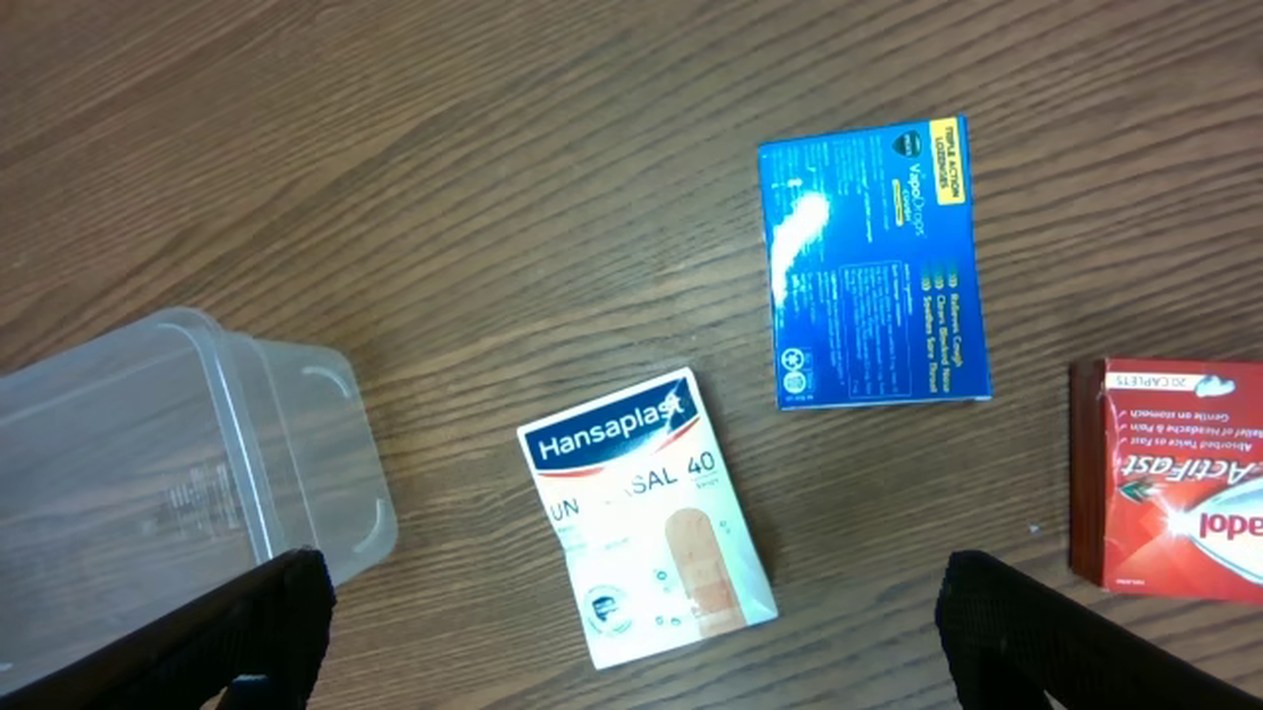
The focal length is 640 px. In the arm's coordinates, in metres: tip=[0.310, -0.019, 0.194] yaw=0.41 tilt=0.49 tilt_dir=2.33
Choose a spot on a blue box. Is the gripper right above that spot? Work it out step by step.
Blue box: pixel (879, 336)
Going straight down, the gripper lands at: (701, 450)
Gap right in the picture ≈ 0.070 m
Gap up in the picture ≈ 0.047 m
Picture right, in the arm's axes = (cos(yaw), sin(yaw)) = (cos(0.41), sin(0.41)) = (0.917, 0.399)
Picture up, in the arm's axes = (-sin(yaw), cos(yaw)) = (-0.399, 0.917)
Move = gap right × picture right + gap up × picture up = 0.070 × (0.917, 0.399) + 0.047 × (-0.399, 0.917) = (0.045, 0.071) m
New position = tip + move = (0.310, -0.019) + (0.045, 0.071) = (0.355, 0.052) m
Length of the move = √(0.045² + 0.071²) = 0.084 m
Lined up (within 0.02 m)? 0.084 ≥ 0.02, so no
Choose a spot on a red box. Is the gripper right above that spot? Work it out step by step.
Red box: pixel (1165, 413)
Going straight down, the gripper lands at: (701, 450)
Gap right in the picture ≈ 0.168 m
Gap up in the picture ≈ 0.018 m
Picture right, in the arm's axes = (cos(yaw), sin(yaw)) = (cos(0.41), sin(0.41)) = (0.917, 0.399)
Picture up, in the arm's axes = (-sin(yaw), cos(yaw)) = (-0.399, 0.917)
Move = gap right × picture right + gap up × picture up = 0.168 × (0.917, 0.399) + 0.018 × (-0.399, 0.917) = (0.147, 0.084) m
New position = tip + move = (0.310, -0.019) + (0.147, 0.084) = (0.457, 0.065) m
Length of the move = √(0.147² + 0.084²) = 0.169 m
Lined up (within 0.02 m)? 0.169 ≥ 0.02, so no
